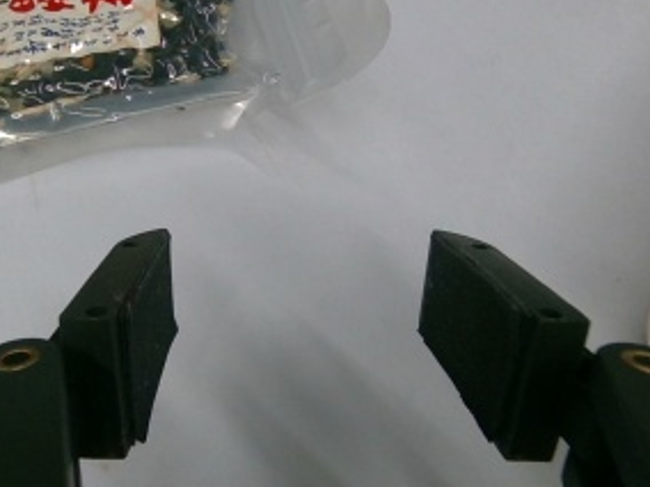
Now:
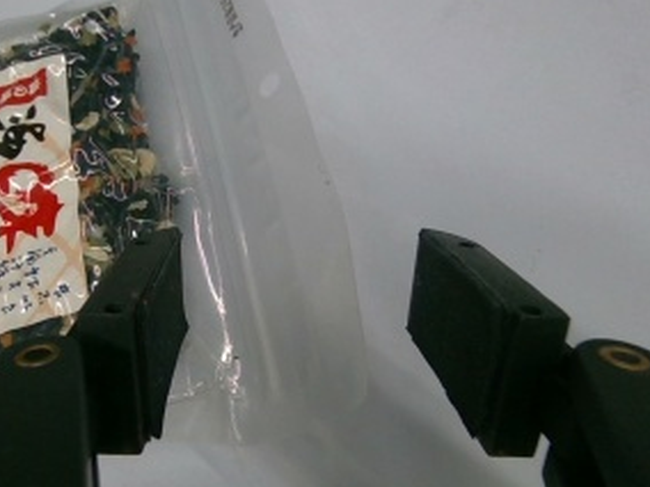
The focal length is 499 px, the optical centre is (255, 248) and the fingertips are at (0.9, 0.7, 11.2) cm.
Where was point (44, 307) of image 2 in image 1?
[122, 42]
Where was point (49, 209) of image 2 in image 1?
out of view
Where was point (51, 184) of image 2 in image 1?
out of view
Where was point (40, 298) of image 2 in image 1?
[118, 37]
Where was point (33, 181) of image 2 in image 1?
out of view
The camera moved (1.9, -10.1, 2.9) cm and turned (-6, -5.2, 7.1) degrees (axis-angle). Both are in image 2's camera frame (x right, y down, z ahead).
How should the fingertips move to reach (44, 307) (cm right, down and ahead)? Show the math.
Match in image 1: (122, 42)
Lens distortion: small
Corrected for the turn = (122, 42) rotated by (6, 5.2, -7.1) degrees = (136, 0)
Disparity in y = 0 - 307 = -307 px
Pixels from centre = 0 - 248 = -248 px
Depth = (focal length · move down - pixels from centre · move ahead) / disparity = (499 · (-10.1) - (-248) · 2.9) / (-307) = (-5039.9 - (-719.2)) / (-307) = -4320.7 / (-307) = 14.1 cm
Right of the camera = (x - centre x) · depth / focal length = (44 - 255) · 14.1 / 499 = -6.0 cm
Down from the camera = (y - centre y) · depth / focal length = (307 - 248) · 14.1 / 499 = 1.7 cm
Offset = (right, down, depth) - fingertips = (-6.0, 1.7, 14.1) - (0.9, 0.7, 11.2) = (-6.9, 1.0, 2.9) cm
Is that point where the fingertips would close? no
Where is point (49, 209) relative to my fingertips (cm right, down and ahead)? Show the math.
Match in image 1: out of view, so can't triangulate
Depth ≈ 15.3 cm
Right of the camera = (x - centre x) · depth / focal length = (49 - 255) · 15.3 / 499 = -6.3 cm
Down from the camera = (y - centre y) · depth / focal length = (209 - 248) · 15.3 / 499 = -1.2 cm
Offset = (right, down, depth) - fingertips = (-6.3, -1.2, 15.3) - (0.9, 0.7, 11.2) = (-7.2, -1.9, 4.1) cm
Is that point where the fingertips would close? no
